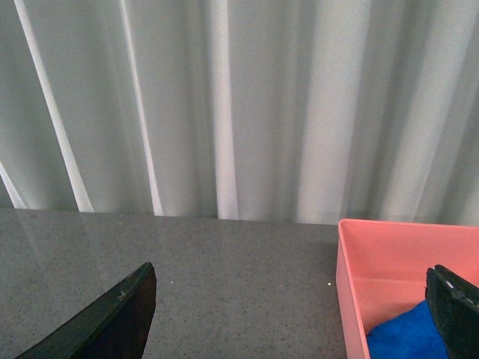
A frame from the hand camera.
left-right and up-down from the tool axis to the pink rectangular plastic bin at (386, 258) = right 189 mm, down 259 mm
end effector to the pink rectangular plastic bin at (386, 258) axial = 315 mm
